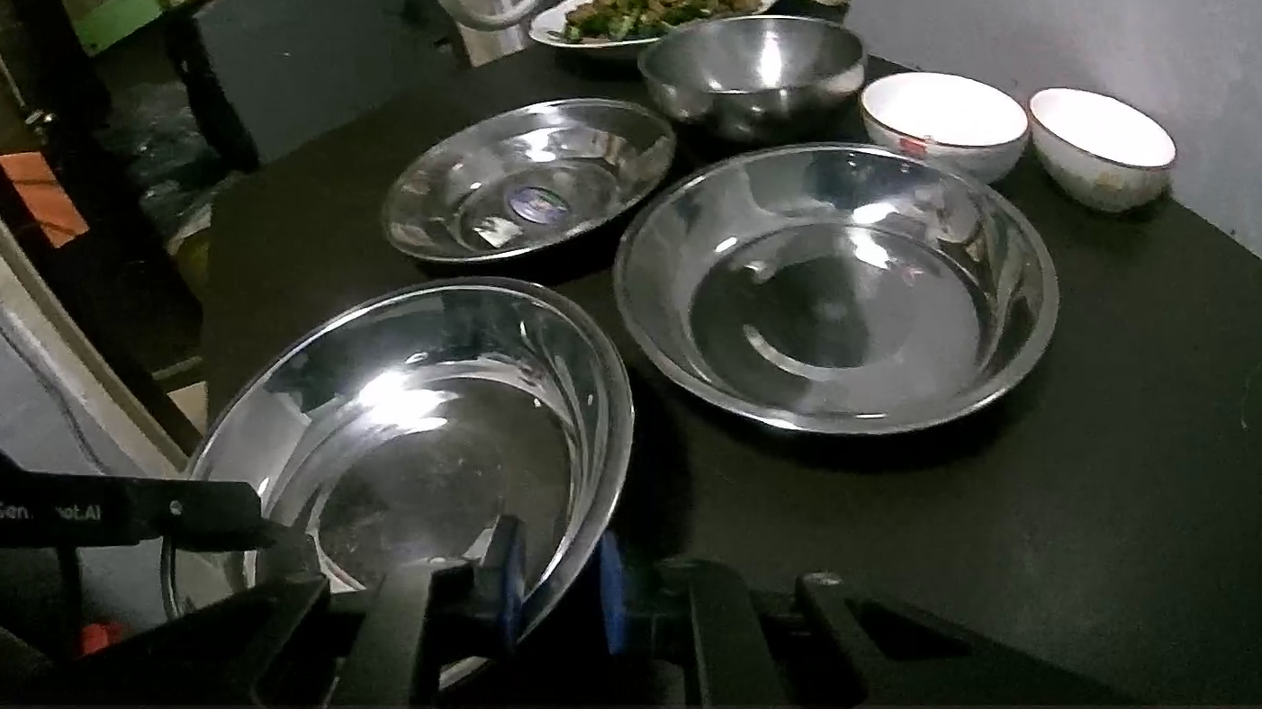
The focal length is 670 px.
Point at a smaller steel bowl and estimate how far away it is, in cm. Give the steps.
Position in the image: (533, 176)
Opposite edges: (384, 223), (673, 135)
Size in the image = sqrt((673 - 384)^2 + (223 - 135)^2) = 302 px
Real size ≈ 15.3 cm
Distance from the camera = focal length * real size / size in the image = 670 * 15.3 / 302 = 33.9 cm
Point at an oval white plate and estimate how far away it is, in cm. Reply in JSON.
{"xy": [548, 26], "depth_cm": 48.2}
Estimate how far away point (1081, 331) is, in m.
0.198
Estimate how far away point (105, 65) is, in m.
1.400
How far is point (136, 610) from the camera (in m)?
0.980
